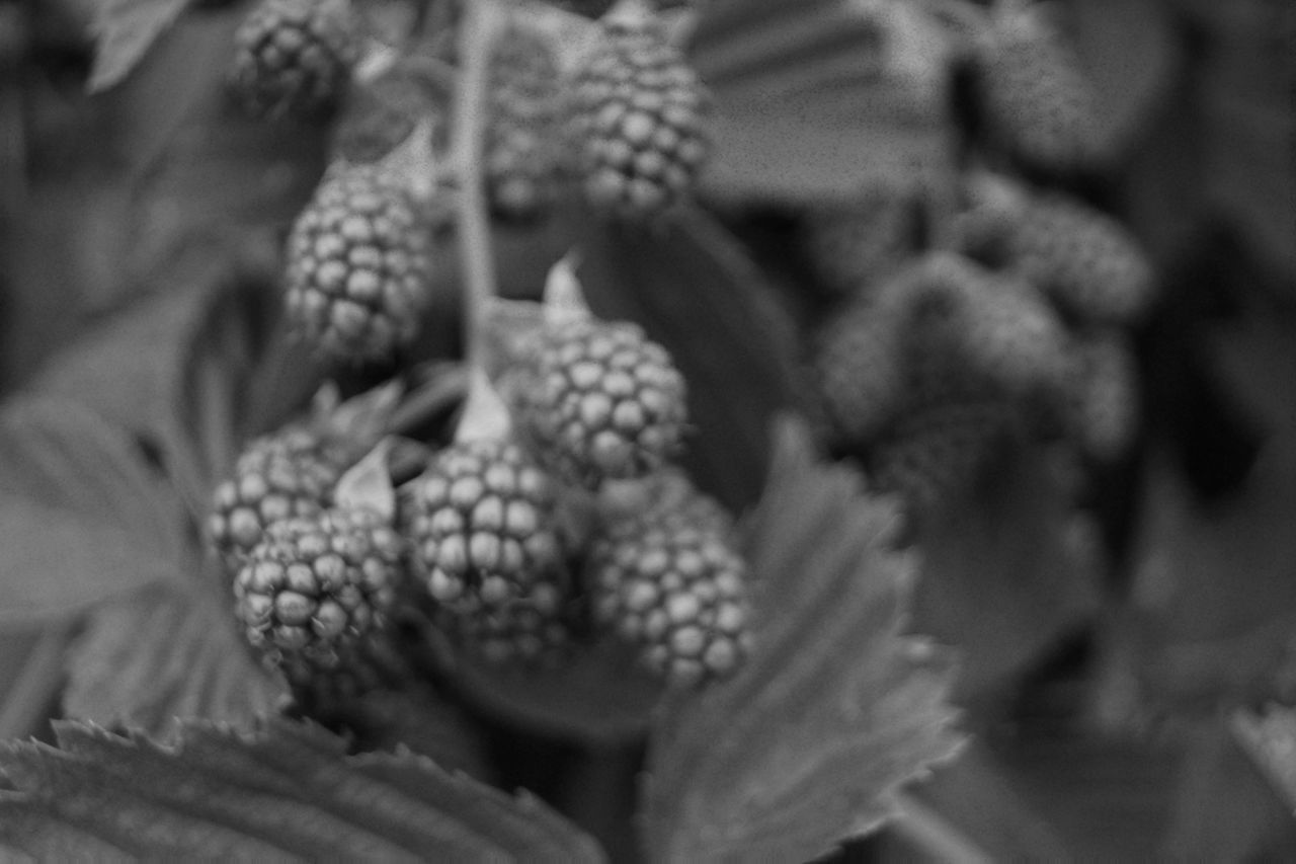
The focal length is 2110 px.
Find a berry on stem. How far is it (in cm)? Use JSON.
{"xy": [638, 124], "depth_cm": 24.2}
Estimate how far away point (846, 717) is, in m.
0.254
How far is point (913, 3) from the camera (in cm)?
32.4
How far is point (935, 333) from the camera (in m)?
0.322
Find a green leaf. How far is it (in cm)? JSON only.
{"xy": [804, 688], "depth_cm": 26.0}
